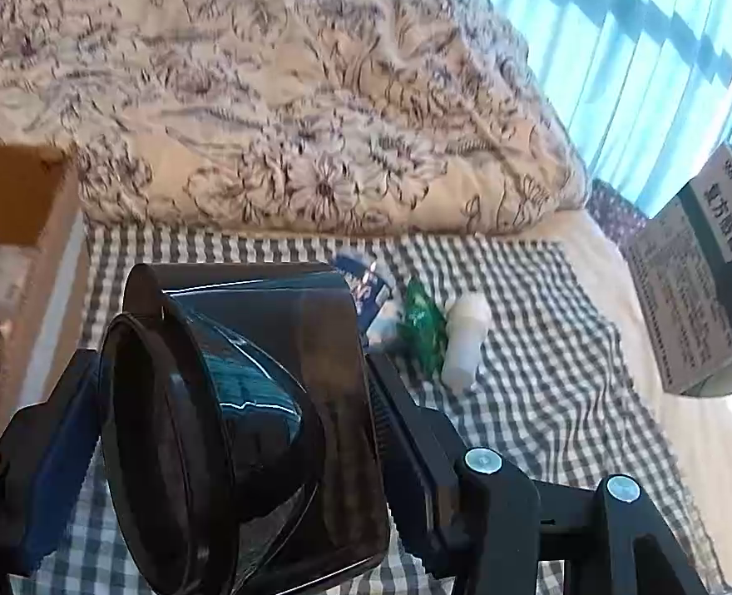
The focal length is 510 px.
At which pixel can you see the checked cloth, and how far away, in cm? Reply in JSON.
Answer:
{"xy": [541, 394], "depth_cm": 49.9}

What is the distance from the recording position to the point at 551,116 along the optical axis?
2.527 ft

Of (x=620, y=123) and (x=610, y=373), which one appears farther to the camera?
(x=620, y=123)

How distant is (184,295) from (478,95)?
68.6cm

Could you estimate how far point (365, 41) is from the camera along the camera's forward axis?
0.699 m

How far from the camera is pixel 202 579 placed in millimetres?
81

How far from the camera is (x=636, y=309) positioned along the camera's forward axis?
645 millimetres

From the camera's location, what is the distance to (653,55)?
157.5 centimetres

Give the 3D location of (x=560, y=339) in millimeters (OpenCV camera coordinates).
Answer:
(223, 52, 555)

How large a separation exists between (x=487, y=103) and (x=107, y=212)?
52.3cm

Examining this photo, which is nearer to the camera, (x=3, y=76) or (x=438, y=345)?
(x=438, y=345)

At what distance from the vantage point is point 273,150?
1.825 feet

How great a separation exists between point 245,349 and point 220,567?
0.040 metres

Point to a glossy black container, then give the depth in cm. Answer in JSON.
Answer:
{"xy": [250, 435], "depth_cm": 8.3}

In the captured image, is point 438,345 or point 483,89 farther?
point 483,89

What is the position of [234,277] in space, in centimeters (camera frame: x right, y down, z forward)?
(-2.6, -0.4, 9.8)

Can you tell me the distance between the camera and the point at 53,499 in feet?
0.220

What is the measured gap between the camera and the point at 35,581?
9.28 inches

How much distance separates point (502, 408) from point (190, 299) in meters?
0.424
